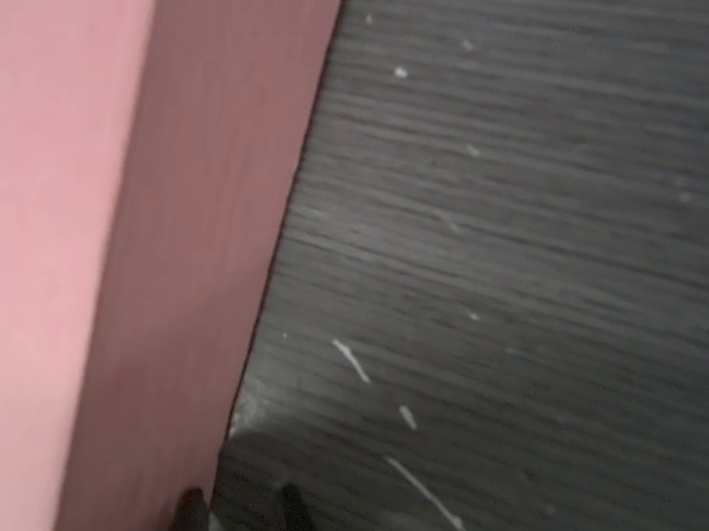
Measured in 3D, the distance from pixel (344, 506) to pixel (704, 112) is 3 inches.
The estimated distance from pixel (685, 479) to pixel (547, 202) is 2 inches.
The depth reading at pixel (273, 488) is 4 inches.
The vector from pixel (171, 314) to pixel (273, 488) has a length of 2 inches.
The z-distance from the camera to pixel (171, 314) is 3 inches.
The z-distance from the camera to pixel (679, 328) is 4 inches.
